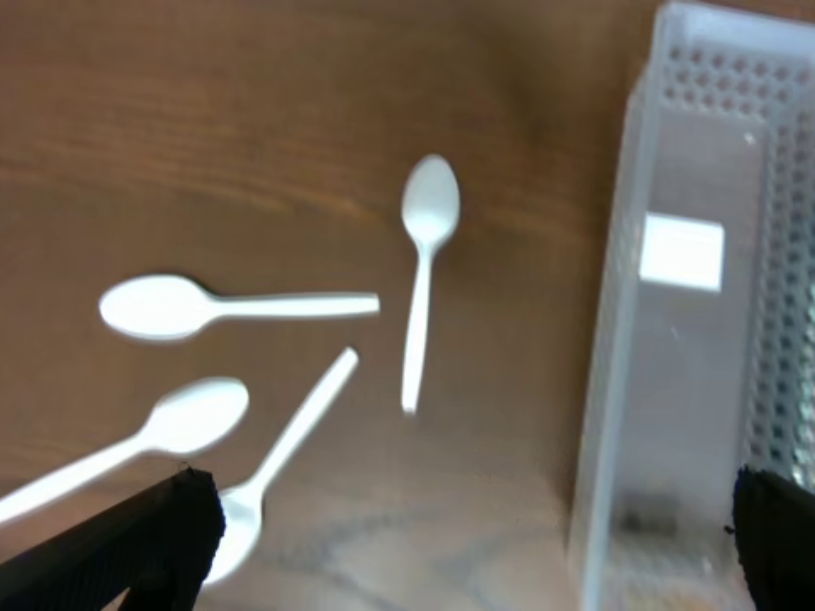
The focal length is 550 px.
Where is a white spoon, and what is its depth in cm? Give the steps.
Pixel: (158, 308)
Opposite edges: (99, 308), (377, 308)
Apparent size = 377 - 99 = 278 px
Physical size ≈ 17.8 cm
Distance from the camera = focal length × physical size / apparent size = 550 × 17.8 / 278 = 35.2 cm
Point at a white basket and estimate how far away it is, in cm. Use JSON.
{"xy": [729, 331], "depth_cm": 36.9}
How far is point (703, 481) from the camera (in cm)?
35.6
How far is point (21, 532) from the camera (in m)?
0.331
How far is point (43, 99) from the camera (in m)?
0.367
